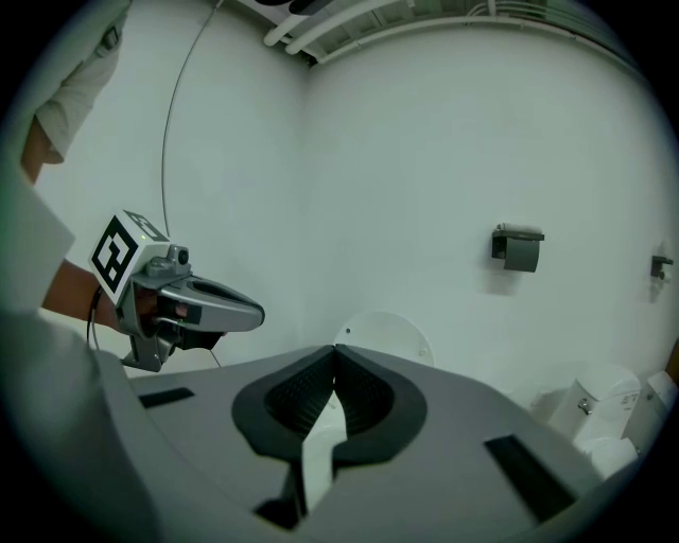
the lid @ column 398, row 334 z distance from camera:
440 millimeters
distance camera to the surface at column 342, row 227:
847 millimeters
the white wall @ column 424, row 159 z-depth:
562 millimeters
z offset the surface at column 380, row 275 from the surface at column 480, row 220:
273 millimeters
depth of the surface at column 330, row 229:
893 millimeters
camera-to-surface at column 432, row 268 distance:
611 millimeters
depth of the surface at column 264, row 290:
849 millimeters
